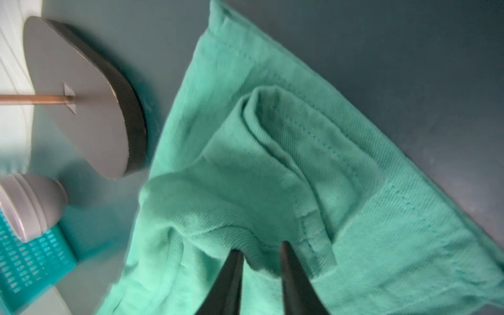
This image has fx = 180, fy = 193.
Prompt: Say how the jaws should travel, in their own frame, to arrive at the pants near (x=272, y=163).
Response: Right: 0.4 in, up: 1.3 in, forward: 1.4 in.

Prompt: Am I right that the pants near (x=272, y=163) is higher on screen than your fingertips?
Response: Yes.

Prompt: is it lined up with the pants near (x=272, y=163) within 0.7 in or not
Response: No.

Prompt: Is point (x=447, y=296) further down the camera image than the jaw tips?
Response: Yes.

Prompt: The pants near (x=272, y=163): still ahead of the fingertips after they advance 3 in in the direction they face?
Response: No.

